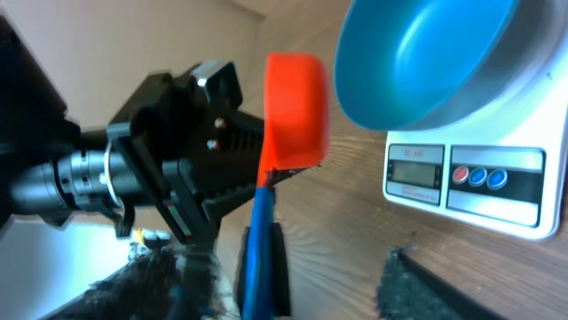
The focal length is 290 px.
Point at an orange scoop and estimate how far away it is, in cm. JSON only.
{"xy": [296, 129], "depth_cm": 13.3}
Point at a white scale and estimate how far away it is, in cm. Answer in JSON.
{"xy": [474, 170], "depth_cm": 23.4}
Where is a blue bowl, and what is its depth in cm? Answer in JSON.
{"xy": [417, 44], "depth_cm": 28.1}
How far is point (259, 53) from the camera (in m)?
0.895
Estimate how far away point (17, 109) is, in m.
0.149
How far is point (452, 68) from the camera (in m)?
0.246
